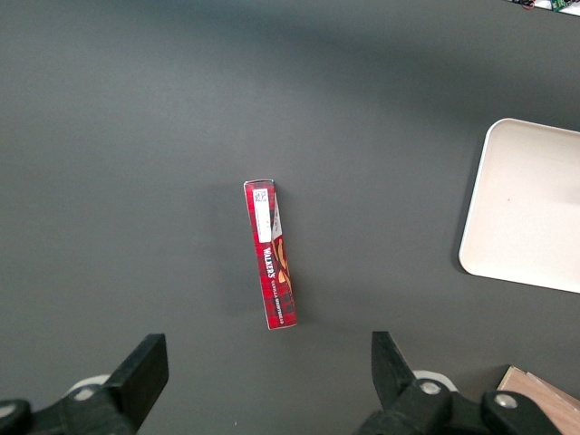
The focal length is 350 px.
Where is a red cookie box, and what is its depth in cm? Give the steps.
Location: (273, 255)
Endpoints: (258, 180), (283, 327)
Size in the image = √((283 − 258)² + (327 − 180)²) = 149 px
True size ≈ 21.5 cm
Depth = focal length × true size / size in the image = 350 × 21.5 / 149 = 50.5 cm
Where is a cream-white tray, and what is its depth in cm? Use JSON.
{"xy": [530, 208], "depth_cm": 59.3}
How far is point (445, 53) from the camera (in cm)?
56.3
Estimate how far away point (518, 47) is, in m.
0.565
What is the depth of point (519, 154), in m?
0.582
